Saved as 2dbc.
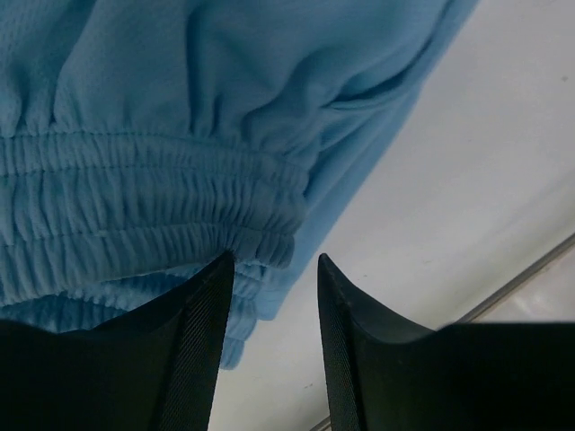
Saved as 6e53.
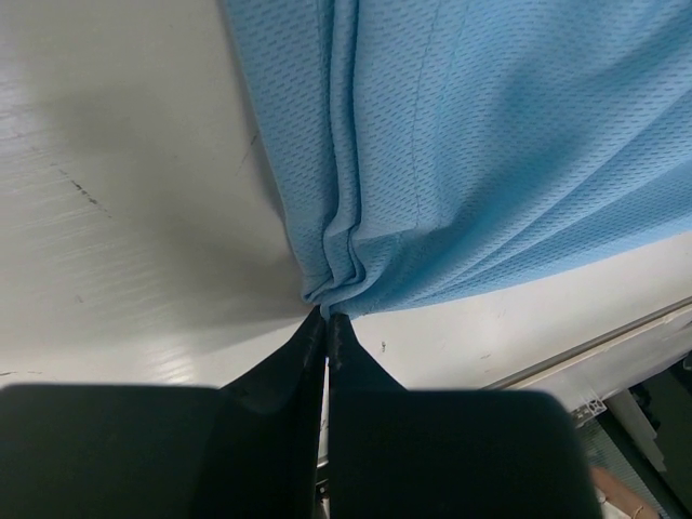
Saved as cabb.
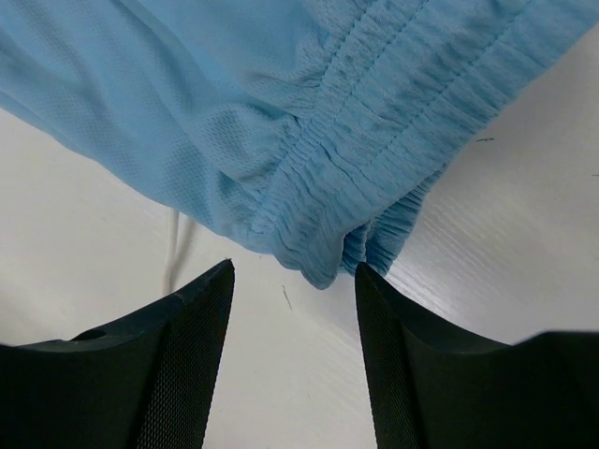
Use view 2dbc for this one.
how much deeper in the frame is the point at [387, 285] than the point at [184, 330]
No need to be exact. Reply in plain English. The offset in depth of the point at [387, 285] relative to the point at [184, 330] is 0.20 m.
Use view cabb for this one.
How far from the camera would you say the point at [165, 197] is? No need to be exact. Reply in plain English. The point at [165, 197] is at a depth of 0.19 m.
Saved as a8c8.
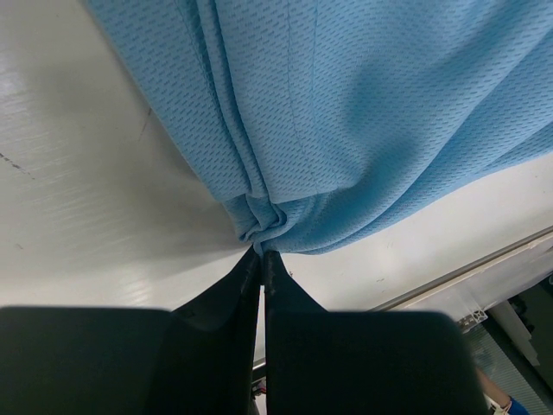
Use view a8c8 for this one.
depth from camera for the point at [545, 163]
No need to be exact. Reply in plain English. Seen from the camera, the point at [545, 163] lies at a depth of 0.23 m.
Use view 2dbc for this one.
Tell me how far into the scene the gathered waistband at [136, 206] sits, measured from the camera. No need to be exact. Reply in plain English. The depth at the gathered waistband at [136, 206] is 0.11 m.
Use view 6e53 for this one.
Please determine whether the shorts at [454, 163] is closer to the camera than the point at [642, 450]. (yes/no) yes
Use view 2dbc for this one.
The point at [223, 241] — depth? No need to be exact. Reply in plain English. From where the picture was taken, the point at [223, 241] is about 0.14 m away.
